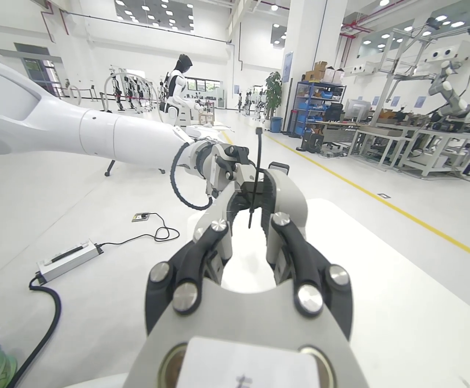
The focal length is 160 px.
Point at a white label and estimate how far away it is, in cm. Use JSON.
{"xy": [213, 363], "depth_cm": 4.3}
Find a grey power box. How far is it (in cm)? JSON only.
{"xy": [56, 266], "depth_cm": 97.6}
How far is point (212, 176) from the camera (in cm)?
21.6
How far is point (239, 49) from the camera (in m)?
6.284
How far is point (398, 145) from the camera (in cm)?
321.1
